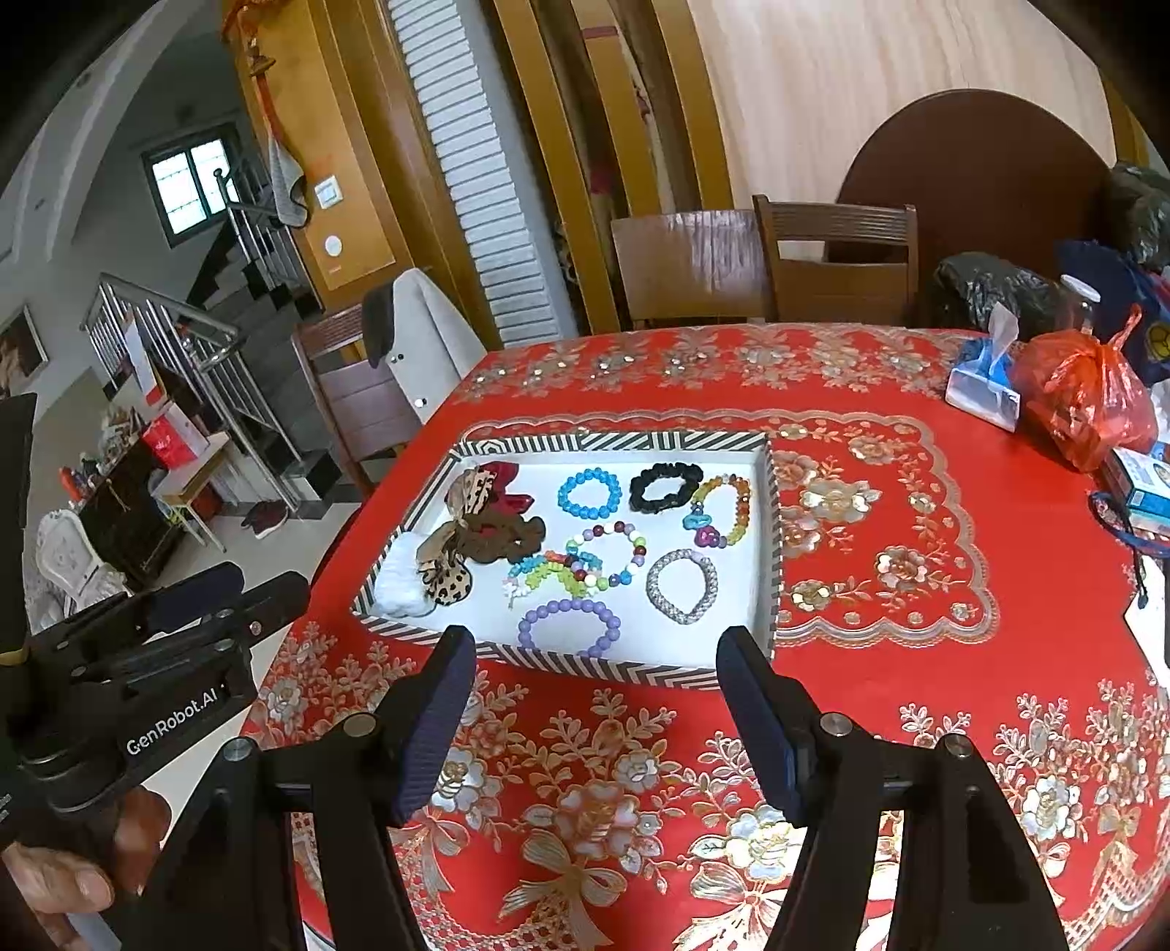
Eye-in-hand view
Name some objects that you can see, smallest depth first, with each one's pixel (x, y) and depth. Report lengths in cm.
1. colorful bead bracelet: [612, 622], 31.6 cm
2. white fluffy scrunchie: [399, 590], 34.2 cm
3. colorful bead bracelet: [592, 579], 34.3 cm
4. colorful bead bracelet: [706, 535], 35.3 cm
5. black scrunchie: [692, 475], 38.5 cm
6. brown fabric scrunchie: [492, 534], 39.5 cm
7. white striped tray: [645, 448], 42.0 cm
8. wooden chair: [803, 290], 81.3 cm
9. wooden chair: [703, 266], 91.3 cm
10. wooden chair: [366, 414], 102.2 cm

